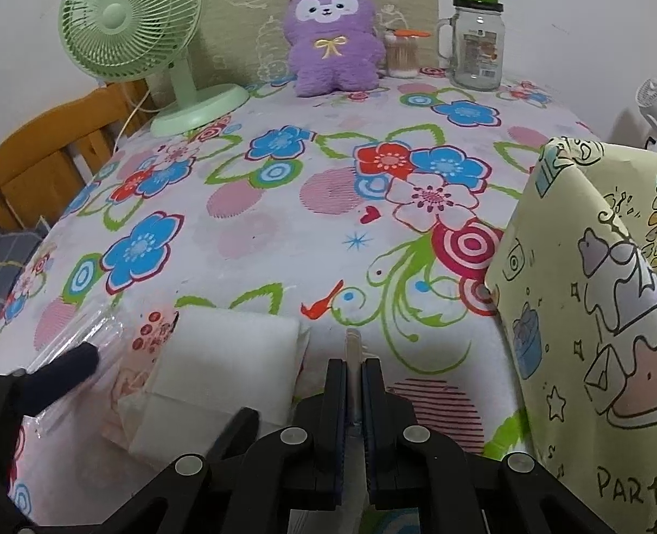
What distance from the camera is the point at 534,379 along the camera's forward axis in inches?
4.33

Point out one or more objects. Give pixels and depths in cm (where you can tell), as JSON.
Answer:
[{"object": "yellow cartoon-print bag", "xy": [625, 347], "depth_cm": 5.6}, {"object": "thin pale strip", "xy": [352, 341]}]

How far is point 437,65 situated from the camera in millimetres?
496

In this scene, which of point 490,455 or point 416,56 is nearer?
point 490,455

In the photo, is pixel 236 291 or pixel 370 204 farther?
pixel 370 204

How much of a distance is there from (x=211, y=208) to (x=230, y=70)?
1.363ft

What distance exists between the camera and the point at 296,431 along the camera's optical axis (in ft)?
0.25

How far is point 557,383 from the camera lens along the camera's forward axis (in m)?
0.09

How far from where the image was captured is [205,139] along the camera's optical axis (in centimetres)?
38.9

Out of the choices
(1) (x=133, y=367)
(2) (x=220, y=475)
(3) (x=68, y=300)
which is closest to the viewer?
(2) (x=220, y=475)

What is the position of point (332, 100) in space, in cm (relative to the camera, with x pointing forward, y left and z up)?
(40.9, -0.2, 22.4)

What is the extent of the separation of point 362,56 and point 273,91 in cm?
16.2

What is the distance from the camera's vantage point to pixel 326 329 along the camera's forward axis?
0.570 ft

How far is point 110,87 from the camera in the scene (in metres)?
0.48

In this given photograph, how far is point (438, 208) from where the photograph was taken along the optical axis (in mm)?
225

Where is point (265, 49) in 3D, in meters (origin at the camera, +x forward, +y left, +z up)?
(0.499, 0.119, 0.389)

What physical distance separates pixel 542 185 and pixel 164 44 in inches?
17.42

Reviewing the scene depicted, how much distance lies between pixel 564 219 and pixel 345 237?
0.15 metres
